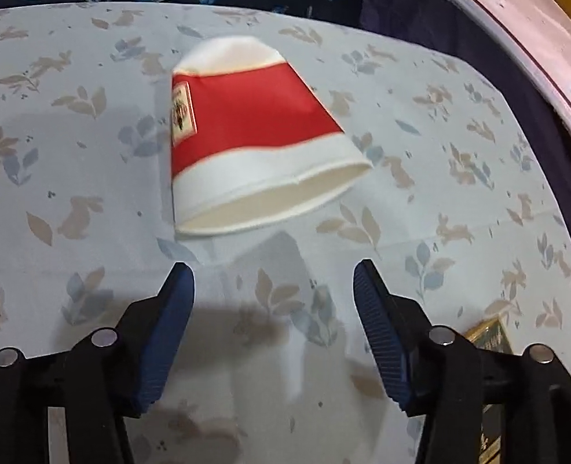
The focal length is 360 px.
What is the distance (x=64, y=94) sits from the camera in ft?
0.53

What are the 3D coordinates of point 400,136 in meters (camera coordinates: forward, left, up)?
(0.212, -0.073, 0.058)

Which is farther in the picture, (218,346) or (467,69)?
(467,69)

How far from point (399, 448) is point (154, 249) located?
141 mm

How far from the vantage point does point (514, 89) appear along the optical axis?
0.44 metres

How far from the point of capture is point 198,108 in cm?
13.6

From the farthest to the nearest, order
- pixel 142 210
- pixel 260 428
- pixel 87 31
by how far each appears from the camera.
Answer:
pixel 87 31 > pixel 142 210 > pixel 260 428

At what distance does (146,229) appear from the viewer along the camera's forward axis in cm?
14.8

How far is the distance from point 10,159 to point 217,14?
0.17m

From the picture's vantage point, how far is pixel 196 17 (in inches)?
8.43

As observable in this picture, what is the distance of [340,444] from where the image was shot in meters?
0.13

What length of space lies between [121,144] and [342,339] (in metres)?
0.14

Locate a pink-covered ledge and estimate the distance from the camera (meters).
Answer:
[560, 29], 0.456 meters

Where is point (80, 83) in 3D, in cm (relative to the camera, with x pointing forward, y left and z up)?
(16.8, 11.9, 8.1)

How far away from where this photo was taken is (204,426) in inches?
4.79

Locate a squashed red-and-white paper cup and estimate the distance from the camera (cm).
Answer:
(253, 140), 13.2 cm

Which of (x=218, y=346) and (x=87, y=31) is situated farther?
(x=87, y=31)

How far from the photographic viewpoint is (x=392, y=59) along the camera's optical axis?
252 mm

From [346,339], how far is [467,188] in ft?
0.43
